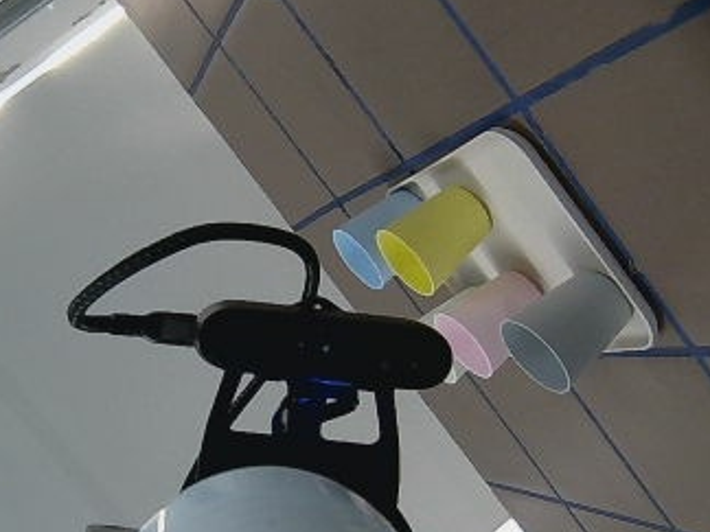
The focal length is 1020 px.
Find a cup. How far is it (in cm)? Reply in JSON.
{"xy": [575, 320], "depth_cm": 80.5}
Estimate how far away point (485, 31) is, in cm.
73.9
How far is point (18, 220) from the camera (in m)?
2.440
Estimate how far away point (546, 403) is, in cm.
111.2
